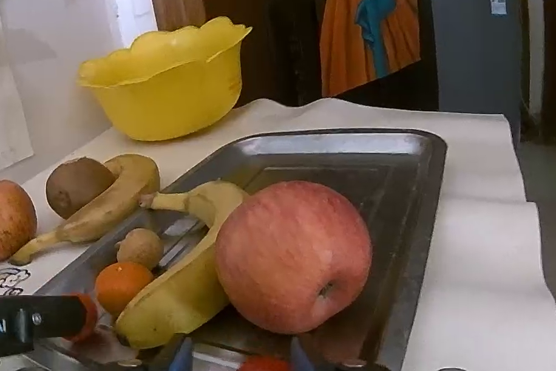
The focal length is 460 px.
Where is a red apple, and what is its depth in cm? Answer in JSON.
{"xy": [295, 248], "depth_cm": 17.4}
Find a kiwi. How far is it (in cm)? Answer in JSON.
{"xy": [76, 183], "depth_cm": 33.7}
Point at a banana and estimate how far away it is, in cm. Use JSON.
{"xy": [187, 295], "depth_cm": 21.1}
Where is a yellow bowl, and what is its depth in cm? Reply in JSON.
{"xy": [173, 84], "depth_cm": 44.1}
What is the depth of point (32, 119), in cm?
48.6
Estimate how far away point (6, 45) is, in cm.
43.5
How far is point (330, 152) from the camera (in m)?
0.39
